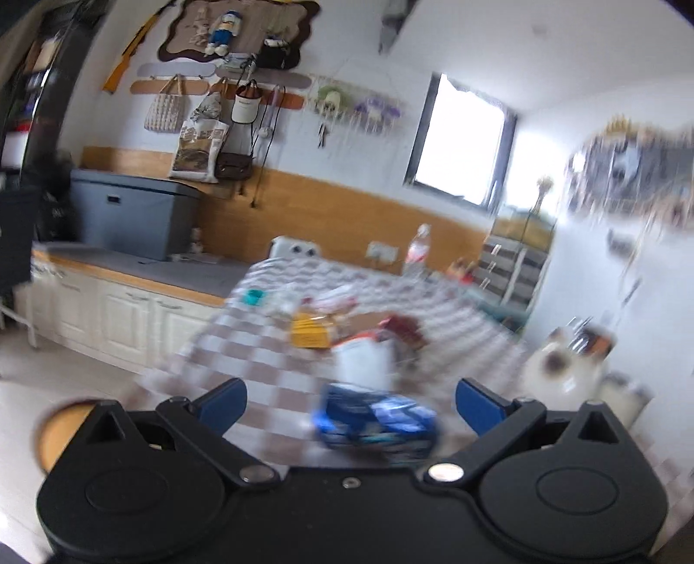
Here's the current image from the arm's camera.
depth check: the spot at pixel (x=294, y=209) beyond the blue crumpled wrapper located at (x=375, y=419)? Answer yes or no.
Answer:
yes
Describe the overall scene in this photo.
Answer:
A black two-fingered gripper reaches toward a table covered with a checkered cloth, where packets and other small items are gathered. Behind it is a room with white cabinets, a large grey box on a low counter, and bags hanging on the wall. A window high on the wall lets in bright light.
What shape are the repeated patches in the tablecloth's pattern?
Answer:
Squares, like a checkerboard
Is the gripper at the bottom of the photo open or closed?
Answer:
It is open.
